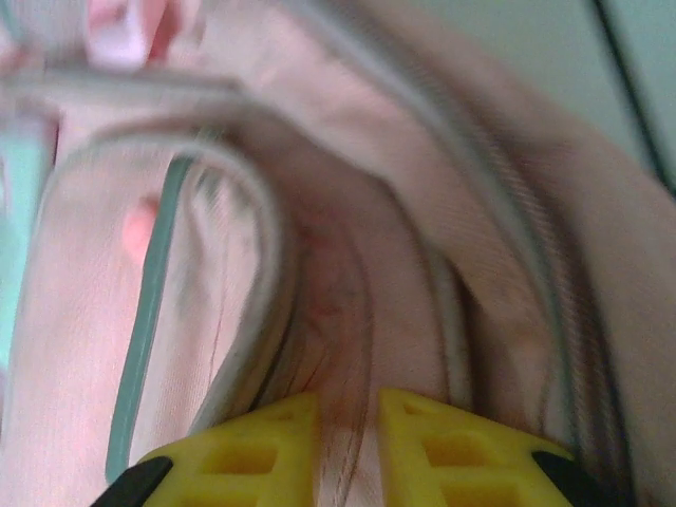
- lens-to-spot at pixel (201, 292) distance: 11.0 cm
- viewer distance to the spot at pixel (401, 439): 6.8 cm
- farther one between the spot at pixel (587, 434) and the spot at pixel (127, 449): The spot at pixel (127, 449)
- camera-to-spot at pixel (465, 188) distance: 8.5 cm
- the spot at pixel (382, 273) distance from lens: 9.6 cm
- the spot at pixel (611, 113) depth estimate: 9.4 cm
